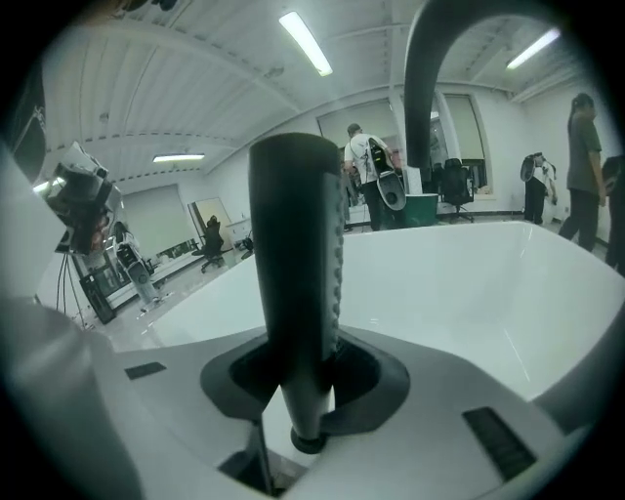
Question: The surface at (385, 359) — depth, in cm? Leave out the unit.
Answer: 8.4

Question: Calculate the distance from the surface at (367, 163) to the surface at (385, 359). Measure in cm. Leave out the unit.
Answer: 186.7

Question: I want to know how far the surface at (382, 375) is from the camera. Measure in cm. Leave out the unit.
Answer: 8.1

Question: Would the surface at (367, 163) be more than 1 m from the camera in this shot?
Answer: Yep.

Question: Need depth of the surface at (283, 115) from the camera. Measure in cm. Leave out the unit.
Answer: 232.0

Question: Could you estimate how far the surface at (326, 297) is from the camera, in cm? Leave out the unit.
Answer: 8.7

